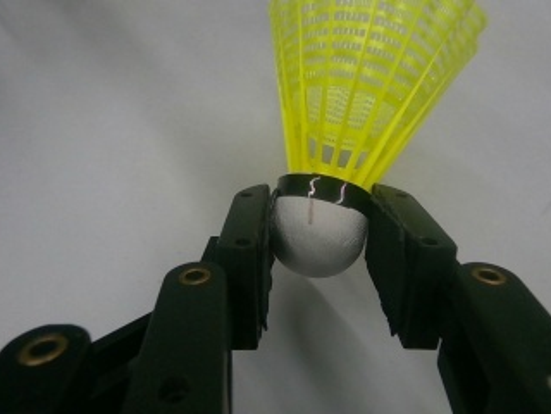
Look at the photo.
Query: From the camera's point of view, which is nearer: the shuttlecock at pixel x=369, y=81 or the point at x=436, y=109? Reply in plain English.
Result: The shuttlecock at pixel x=369, y=81, I think.
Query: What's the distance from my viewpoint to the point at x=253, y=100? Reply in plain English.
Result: 0.175 m.
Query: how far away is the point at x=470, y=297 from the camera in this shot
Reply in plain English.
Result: Roughly 0.062 m.
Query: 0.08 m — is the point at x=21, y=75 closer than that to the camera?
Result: no
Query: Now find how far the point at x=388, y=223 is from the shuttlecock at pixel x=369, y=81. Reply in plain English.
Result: I'd say 0.035 m.
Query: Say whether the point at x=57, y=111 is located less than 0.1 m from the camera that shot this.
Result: no
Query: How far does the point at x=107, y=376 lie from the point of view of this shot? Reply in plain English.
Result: Looks like 0.063 m.
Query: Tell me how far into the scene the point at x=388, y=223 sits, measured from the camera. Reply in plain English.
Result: 0.085 m, roughly.
